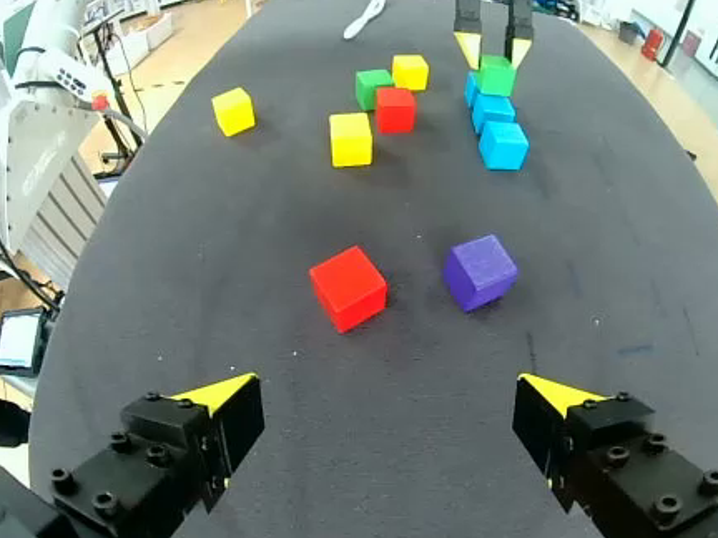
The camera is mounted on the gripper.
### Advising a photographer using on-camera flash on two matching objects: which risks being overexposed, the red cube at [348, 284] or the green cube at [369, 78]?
the red cube

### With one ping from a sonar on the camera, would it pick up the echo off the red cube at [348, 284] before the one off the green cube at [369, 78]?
yes

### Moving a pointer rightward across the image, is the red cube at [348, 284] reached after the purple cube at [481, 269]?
no

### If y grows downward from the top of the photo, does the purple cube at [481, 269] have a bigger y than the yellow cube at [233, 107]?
yes

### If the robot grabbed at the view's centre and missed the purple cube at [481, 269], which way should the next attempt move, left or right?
right

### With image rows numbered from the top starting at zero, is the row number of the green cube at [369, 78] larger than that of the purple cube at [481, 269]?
no

